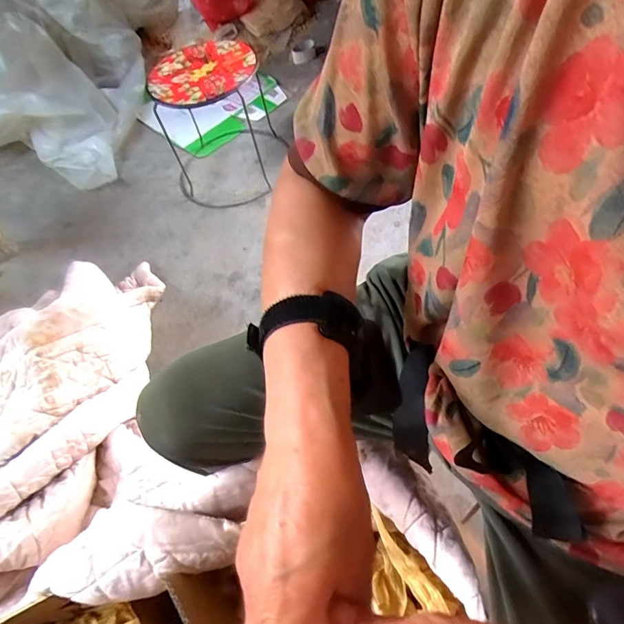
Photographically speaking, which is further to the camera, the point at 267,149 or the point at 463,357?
the point at 267,149

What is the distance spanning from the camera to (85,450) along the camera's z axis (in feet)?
2.406

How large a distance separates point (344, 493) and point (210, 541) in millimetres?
322

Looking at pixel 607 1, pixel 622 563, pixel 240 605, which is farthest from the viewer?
pixel 240 605

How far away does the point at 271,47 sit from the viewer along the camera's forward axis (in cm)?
169.3

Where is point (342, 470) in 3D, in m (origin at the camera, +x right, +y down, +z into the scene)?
(0.016, 0.082, 0.220)

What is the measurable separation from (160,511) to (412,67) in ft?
1.566

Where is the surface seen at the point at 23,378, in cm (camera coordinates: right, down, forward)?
(-48.2, 11.1, 71.2)

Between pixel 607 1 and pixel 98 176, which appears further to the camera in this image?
pixel 98 176

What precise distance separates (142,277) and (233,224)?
288mm

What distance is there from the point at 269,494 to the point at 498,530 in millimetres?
238

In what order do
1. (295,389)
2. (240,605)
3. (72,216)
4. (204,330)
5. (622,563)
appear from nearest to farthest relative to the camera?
1. (295,389)
2. (622,563)
3. (240,605)
4. (204,330)
5. (72,216)

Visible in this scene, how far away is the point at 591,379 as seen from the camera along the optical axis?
22.5 centimetres

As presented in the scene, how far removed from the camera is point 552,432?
0.857 ft

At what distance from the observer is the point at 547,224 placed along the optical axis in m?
0.188

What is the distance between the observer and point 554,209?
7.13 inches

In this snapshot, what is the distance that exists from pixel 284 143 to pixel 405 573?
121.7 centimetres

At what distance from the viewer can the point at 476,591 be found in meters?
0.402

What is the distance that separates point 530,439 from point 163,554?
0.402 metres

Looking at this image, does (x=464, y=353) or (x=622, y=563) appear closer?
(x=464, y=353)

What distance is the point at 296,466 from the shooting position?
0.721 feet

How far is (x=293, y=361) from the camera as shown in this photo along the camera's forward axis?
0.813 feet

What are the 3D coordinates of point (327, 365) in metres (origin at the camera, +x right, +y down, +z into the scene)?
(0.009, 0.031, 0.245)
